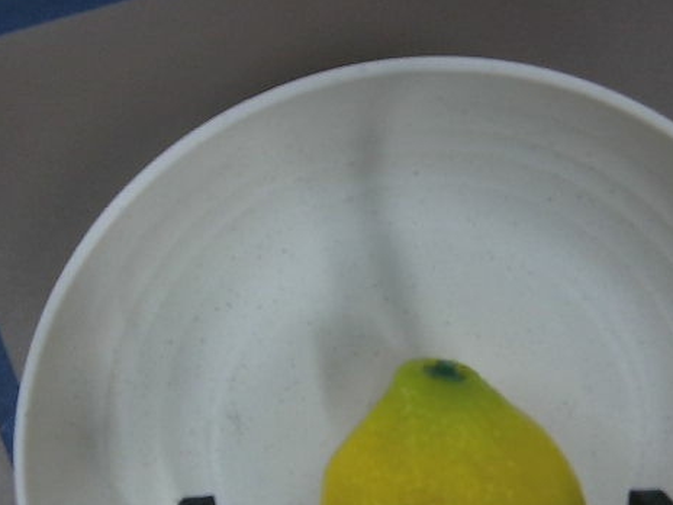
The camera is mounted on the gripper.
As for the point at 403,431 and the point at 485,186, the farther away is the point at 485,186.
The distance between the lens and the point at 401,449 is 132 millimetres.
Seen from the camera, the point at 315,109 lies at a depth of 154 millimetres.
From the viewpoint of this photo, the point at 112,304 is 166 millimetres away.
The distance between the camera and the point at 405,248 comes out to 173 millimetres.
The point at 209,373 appears at a camera distance of 179 millimetres.
The straight-line distance between the point at 485,186 and the point at 401,449 is 71 millimetres.
